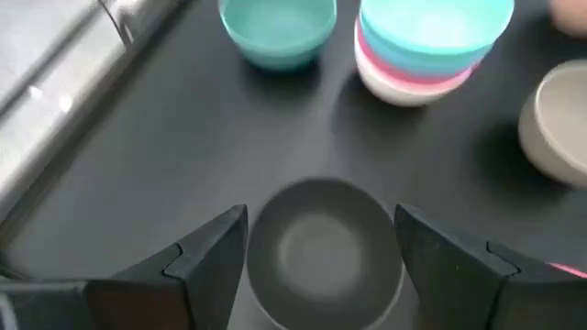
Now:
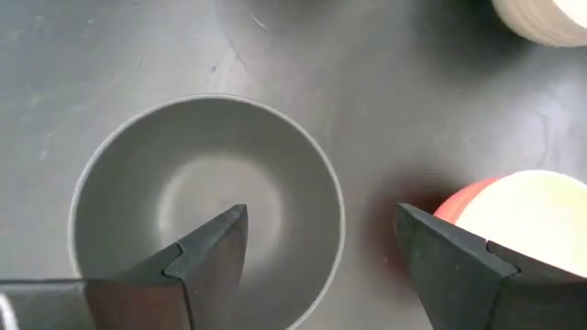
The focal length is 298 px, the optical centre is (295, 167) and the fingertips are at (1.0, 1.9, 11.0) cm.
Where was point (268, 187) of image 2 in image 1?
[348, 237]
